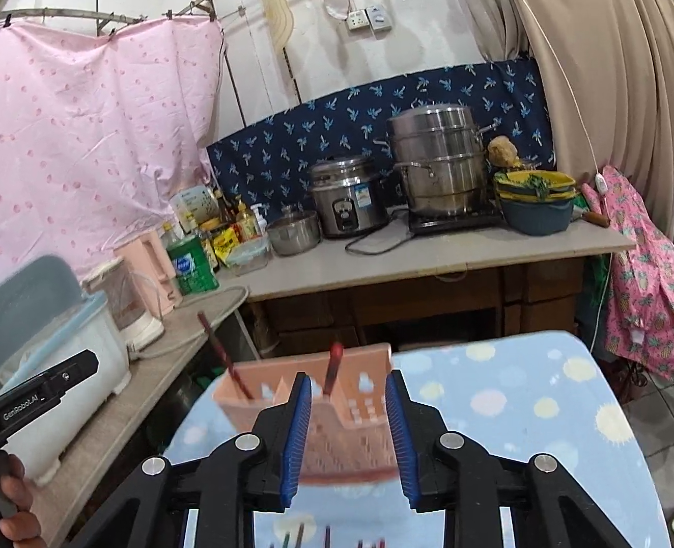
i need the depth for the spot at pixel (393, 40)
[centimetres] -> The depth is 104.1 cm.
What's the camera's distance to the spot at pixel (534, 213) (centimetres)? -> 68.1 cm or so.
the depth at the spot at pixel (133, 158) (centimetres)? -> It's roughly 90.5 cm from the lens.
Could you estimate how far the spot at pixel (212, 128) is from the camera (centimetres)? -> 130.9 cm, roughly.
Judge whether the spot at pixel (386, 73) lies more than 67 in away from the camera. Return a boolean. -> False
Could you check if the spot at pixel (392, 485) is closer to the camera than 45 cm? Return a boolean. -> True
